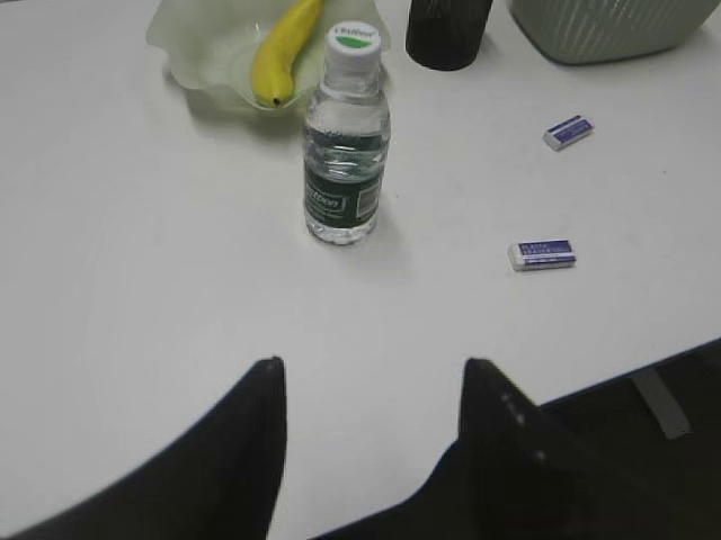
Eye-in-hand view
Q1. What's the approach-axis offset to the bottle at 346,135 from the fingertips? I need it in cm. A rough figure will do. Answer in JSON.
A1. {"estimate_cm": 24}

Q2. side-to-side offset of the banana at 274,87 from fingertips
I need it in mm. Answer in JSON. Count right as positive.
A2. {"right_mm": -75}

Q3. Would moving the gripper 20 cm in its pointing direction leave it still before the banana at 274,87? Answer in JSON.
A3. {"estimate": true}

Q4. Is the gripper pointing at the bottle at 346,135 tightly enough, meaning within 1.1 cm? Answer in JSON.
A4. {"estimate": false}

